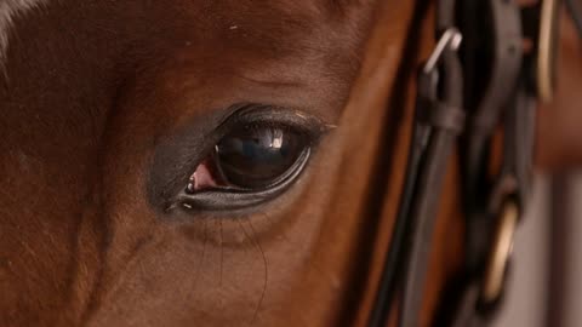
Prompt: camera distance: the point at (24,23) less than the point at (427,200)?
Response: Yes

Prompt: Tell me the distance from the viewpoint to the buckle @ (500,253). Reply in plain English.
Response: It's about 451 millimeters away.

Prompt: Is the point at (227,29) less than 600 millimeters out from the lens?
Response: Yes

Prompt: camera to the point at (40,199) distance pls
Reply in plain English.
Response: About 374 millimeters.

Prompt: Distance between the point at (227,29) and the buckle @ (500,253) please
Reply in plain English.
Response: 150 millimeters

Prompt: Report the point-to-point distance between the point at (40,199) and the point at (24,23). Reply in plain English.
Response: 57 millimeters or so.

